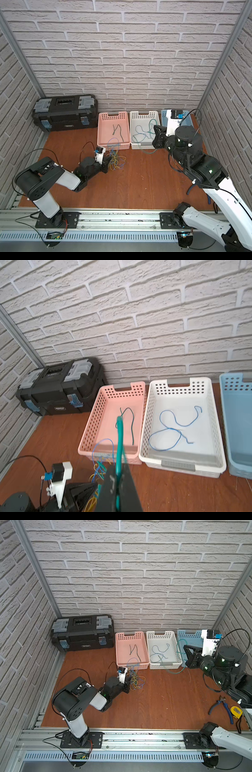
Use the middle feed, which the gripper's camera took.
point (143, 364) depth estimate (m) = 0.697
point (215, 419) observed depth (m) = 0.446
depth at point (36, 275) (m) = 0.554
